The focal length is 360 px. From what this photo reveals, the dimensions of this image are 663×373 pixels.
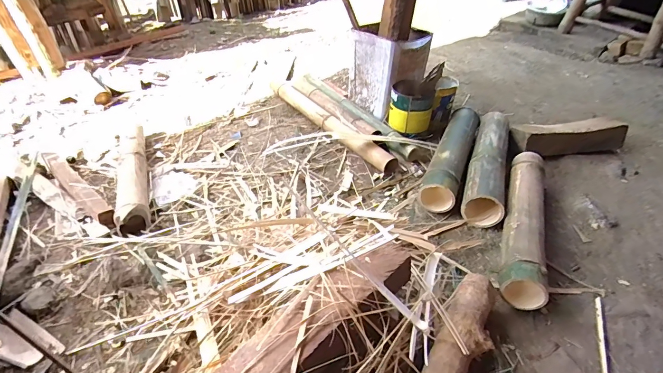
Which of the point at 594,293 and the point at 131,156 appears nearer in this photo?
the point at 594,293

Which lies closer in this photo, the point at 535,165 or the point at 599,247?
the point at 599,247

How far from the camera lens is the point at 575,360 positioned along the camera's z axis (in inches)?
32.06

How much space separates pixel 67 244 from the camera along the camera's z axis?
3.400ft

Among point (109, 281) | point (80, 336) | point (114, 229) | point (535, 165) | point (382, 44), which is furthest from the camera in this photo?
point (382, 44)

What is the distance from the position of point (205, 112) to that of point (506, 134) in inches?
53.78

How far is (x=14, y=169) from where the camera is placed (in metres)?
1.312

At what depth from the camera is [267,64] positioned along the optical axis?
2.327m

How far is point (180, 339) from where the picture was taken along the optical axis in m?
0.786

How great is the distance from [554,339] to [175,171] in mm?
1263

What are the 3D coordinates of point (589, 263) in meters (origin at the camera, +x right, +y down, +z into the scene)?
(0.760, 0.226, 1.064)

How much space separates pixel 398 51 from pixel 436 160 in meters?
0.536

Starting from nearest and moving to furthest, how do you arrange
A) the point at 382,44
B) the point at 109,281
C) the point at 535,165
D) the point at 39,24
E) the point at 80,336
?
the point at 80,336 < the point at 109,281 < the point at 535,165 < the point at 382,44 < the point at 39,24

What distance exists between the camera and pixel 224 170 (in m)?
1.350

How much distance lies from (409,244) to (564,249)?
0.482 m

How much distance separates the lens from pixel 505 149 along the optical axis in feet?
4.453

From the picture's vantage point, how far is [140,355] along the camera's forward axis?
808 millimetres

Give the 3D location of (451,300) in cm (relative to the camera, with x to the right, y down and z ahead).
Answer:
(28.7, 27.2, 86.4)

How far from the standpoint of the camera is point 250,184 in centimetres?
125.2

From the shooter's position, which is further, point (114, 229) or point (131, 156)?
point (131, 156)

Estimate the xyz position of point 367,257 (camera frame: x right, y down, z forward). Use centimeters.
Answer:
(7.7, 15.4, 78.0)

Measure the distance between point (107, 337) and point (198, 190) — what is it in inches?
20.51

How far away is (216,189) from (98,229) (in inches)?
14.70
